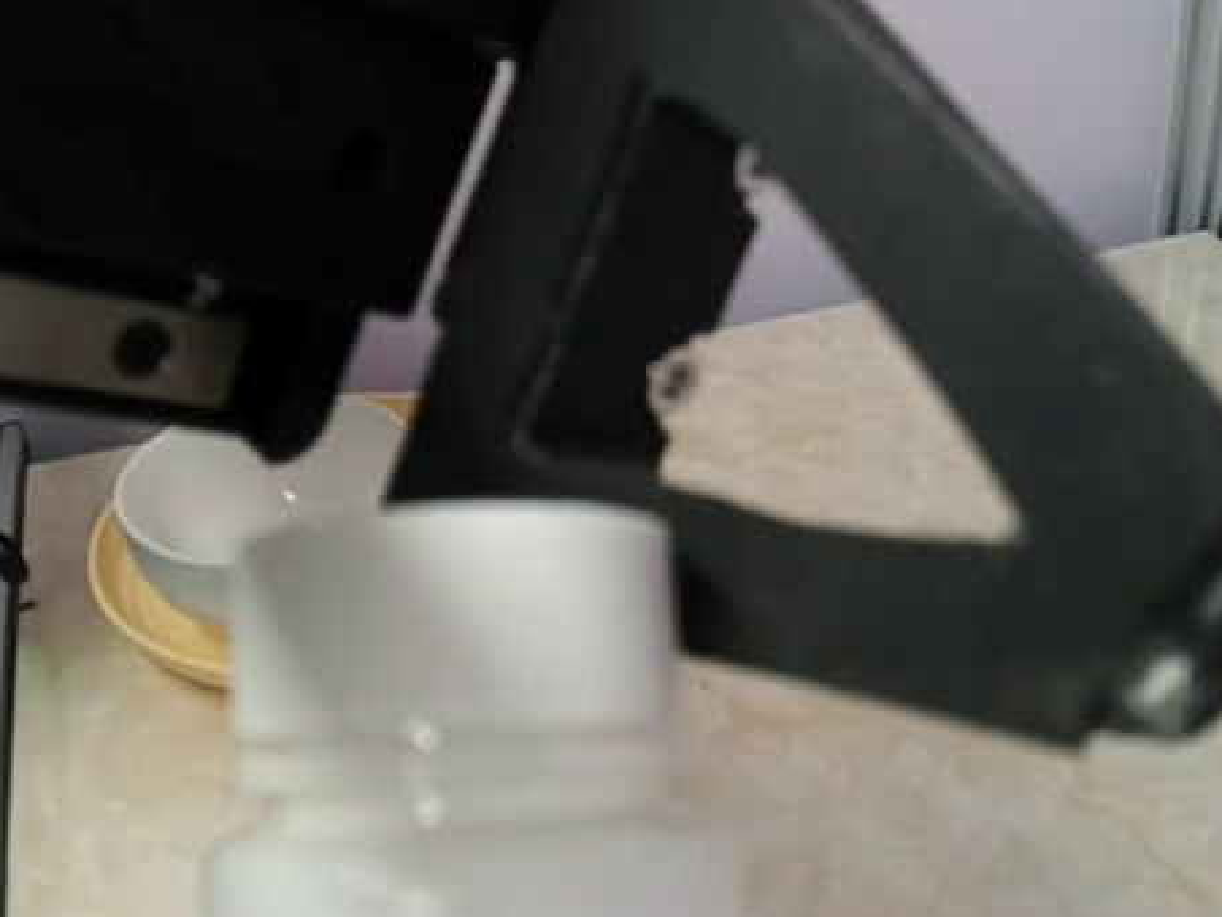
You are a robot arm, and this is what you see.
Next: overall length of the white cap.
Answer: 2.6 centimeters.
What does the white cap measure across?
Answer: 1.3 centimeters.
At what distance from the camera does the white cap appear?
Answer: 7.4 centimeters.
